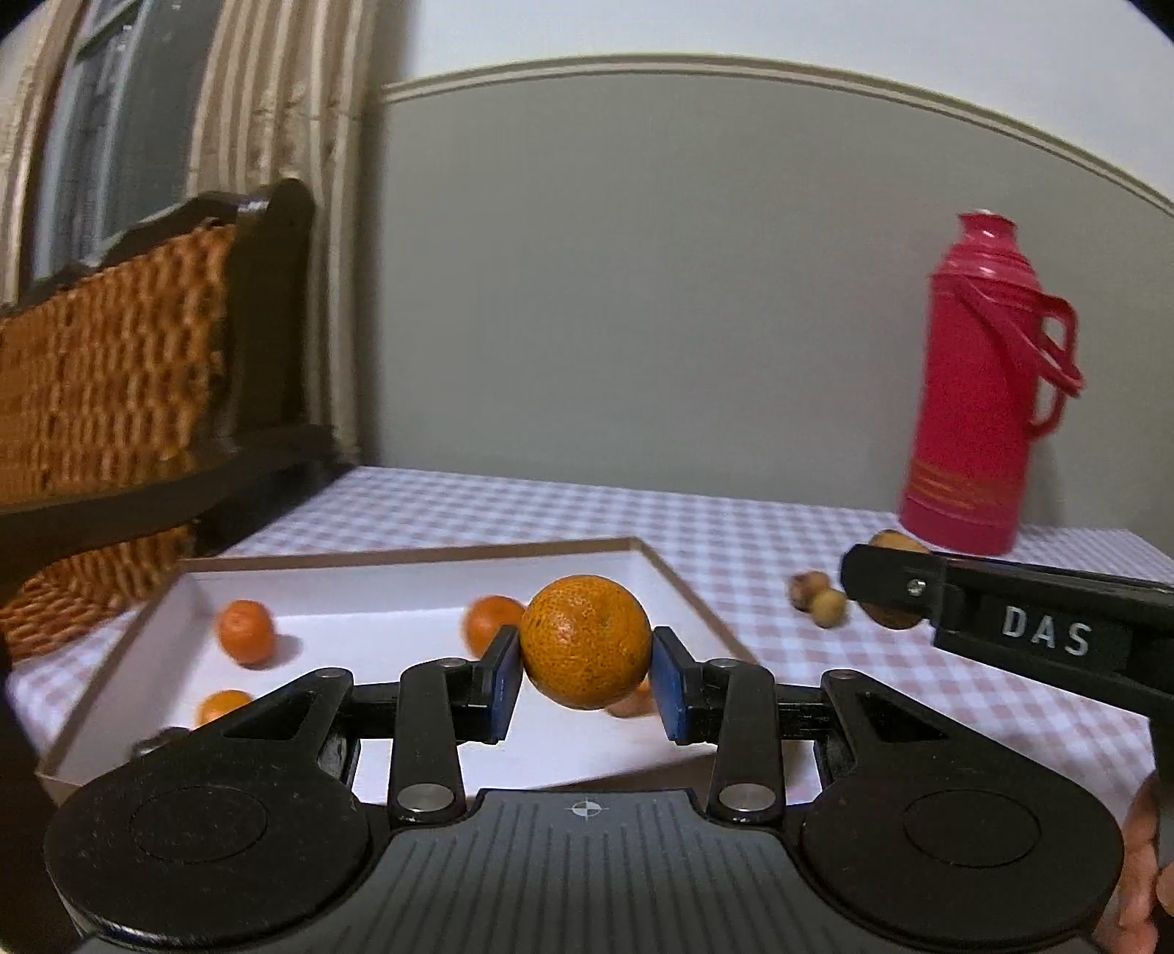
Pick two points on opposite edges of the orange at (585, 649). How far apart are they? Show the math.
Physical size ~ 3.5 cm
Opposite edges: (585, 575), (585, 709)
Size in pixels = 709 - 575 = 134 px
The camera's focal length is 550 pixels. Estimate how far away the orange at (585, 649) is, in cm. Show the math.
Distance from the camera = focal length * physical size / size in pixels = 550 * 3.5 / 134 = 14.4 cm
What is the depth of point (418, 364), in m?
0.682
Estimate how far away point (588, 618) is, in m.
0.136
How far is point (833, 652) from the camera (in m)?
0.322
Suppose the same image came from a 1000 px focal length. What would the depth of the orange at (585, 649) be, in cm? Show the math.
Distance from the camera = focal length * physical size / size in pixels = 1000 * 3.5 / 134 = 26.1 cm
